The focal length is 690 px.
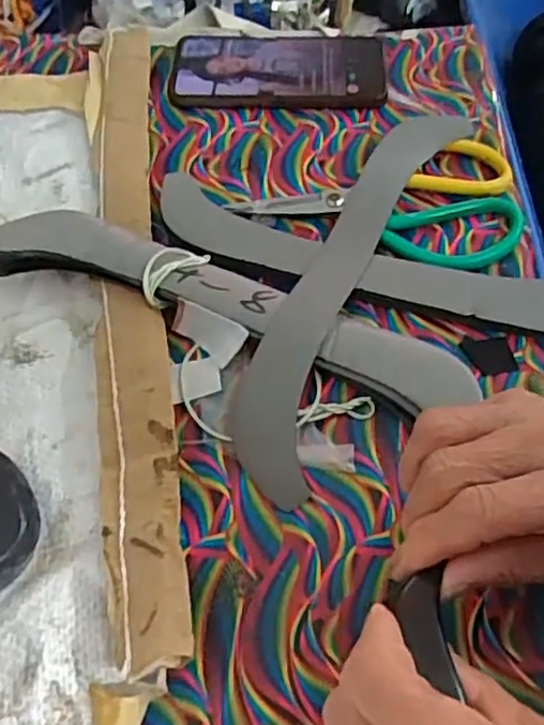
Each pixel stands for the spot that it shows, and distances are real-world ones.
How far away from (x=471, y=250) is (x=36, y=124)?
0.329m

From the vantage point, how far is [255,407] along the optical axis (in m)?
0.383

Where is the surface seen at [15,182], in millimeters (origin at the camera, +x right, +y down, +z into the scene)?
(-176, -125, 486)

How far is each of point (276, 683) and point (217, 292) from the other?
20.3 cm

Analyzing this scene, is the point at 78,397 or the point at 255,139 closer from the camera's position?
the point at 78,397

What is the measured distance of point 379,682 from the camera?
0.720ft

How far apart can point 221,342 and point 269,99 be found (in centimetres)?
21.9

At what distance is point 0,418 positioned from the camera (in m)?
0.397

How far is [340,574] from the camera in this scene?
344mm

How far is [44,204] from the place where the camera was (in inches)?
18.71

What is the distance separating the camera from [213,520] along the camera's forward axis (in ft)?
1.186

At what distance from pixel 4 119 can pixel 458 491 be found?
43.9cm

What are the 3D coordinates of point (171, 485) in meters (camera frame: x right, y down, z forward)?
(-0.047, 0.057, 0.340)

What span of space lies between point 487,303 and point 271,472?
15.8 centimetres

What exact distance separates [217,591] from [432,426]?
140 mm

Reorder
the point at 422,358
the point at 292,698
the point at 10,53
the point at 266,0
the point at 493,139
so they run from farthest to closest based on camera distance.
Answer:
the point at 266,0 > the point at 10,53 > the point at 493,139 > the point at 422,358 > the point at 292,698

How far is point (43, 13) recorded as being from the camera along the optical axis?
1.592m

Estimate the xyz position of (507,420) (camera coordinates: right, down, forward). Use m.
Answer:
(0.095, 0.023, 0.275)

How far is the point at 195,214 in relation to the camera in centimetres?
44.8

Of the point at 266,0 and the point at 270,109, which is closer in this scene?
the point at 270,109

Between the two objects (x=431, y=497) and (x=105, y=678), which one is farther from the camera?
(x=105, y=678)

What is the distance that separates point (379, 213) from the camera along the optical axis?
17.47 inches

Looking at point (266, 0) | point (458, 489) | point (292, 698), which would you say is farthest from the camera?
point (266, 0)
